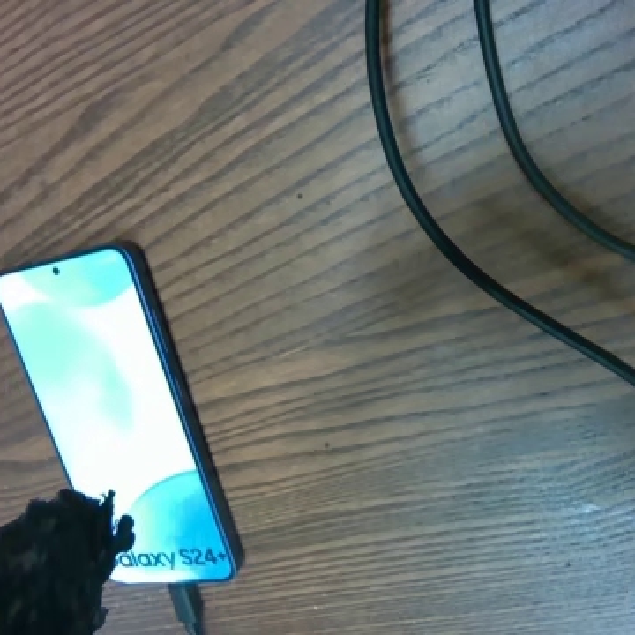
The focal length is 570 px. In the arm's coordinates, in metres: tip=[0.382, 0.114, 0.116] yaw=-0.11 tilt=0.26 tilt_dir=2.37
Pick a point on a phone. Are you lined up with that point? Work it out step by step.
Phone: pixel (78, 306)
Going straight down, the gripper lands at: (464, 319)
Error right in the picture ≈ -0.161 m
Error up in the picture ≈ -0.002 m
Picture right, in the arm's axes = (cos(yaw), sin(yaw)) = (cos(-0.11), sin(-0.11)) = (0.994, -0.110)
Picture up, in the arm's axes = (-sin(yaw), cos(yaw)) = (0.110, 0.994)
Move = error right × picture right + error up × picture up = -0.161 × (0.994, -0.110) + (-0.002) × (0.110, 0.994) = (-0.160, 0.016) m
Target = tip + move = (0.382, 0.114) + (-0.160, 0.016) = (0.222, 0.130) m
Distance to move = √((-0.160)² + 0.016²) = 0.161 m
Lined up (within 0.02 m)? 0.161 ≥ 0.02, so no
